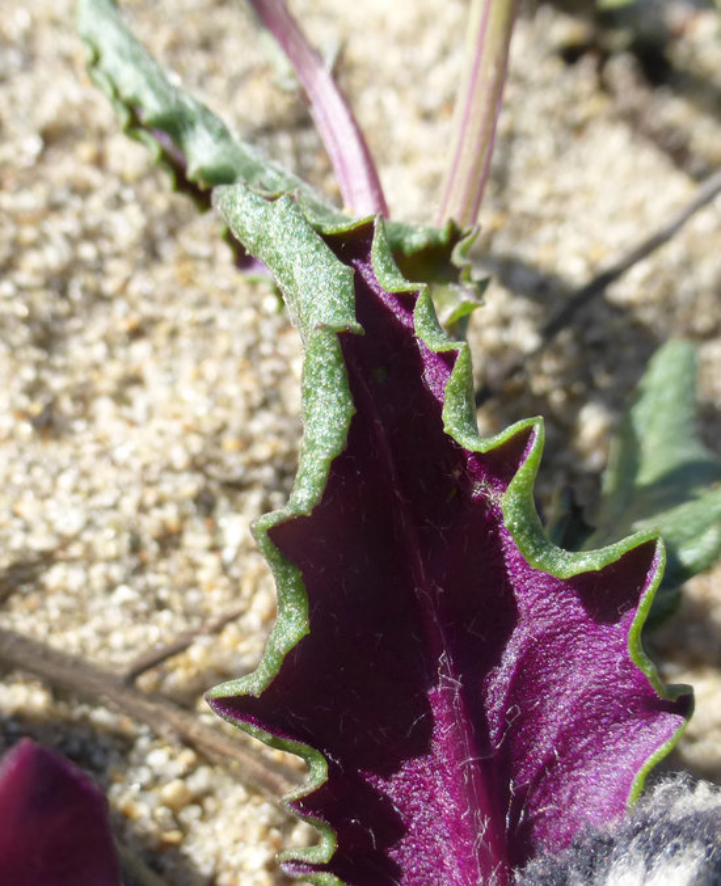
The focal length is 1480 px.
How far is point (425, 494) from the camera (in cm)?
9.6
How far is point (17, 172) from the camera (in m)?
0.13
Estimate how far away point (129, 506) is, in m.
0.12
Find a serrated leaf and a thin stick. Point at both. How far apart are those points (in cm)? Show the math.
Serrated leaf: at (434, 599), depth ~ 9.6 cm
Thin stick: at (178, 645), depth ~ 11.9 cm
Gap across the image ~ 2.0 cm
Depth gap = 11.9 - 9.6 = 2.3 cm
Total distance = sqrt(gap across the image**2 + depth gap**2) = sqrt(2.0**2 + 2.3**2) = 3.0 cm
